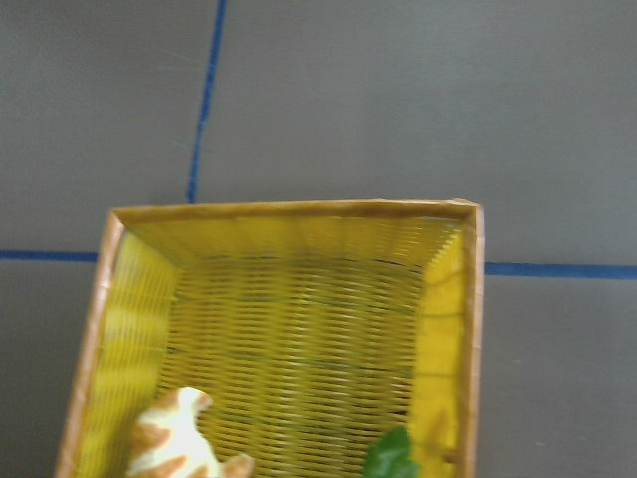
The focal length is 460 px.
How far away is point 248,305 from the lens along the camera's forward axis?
39.1 cm

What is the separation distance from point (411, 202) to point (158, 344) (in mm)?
246

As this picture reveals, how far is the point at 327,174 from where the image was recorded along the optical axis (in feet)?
1.349

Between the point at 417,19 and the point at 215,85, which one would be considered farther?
the point at 215,85

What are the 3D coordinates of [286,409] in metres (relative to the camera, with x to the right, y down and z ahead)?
(-0.026, 0.136, 0.363)

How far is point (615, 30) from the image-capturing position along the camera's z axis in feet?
1.240

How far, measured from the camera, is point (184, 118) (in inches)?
18.27

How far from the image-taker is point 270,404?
0.367 metres

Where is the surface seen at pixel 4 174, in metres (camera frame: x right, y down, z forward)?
(-0.348, -0.069, 0.506)

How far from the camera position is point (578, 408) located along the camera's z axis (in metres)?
0.323

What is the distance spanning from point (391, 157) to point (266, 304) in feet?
0.544

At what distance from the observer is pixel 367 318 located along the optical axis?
365mm

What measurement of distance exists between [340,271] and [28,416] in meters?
0.326

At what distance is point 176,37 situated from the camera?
491 mm

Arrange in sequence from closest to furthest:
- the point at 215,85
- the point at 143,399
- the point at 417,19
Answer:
the point at 143,399, the point at 417,19, the point at 215,85

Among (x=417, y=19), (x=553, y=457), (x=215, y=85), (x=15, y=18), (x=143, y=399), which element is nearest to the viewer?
(x=553, y=457)

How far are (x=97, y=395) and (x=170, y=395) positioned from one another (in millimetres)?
54

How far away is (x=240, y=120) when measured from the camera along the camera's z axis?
1.467 feet

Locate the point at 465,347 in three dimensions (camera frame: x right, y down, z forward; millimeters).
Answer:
(92, 69, 292)

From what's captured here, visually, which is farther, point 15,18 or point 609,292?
point 15,18

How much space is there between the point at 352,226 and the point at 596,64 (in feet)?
0.803

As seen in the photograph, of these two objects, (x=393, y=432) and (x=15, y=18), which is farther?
(x=15, y=18)

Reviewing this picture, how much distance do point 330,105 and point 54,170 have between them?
0.998ft
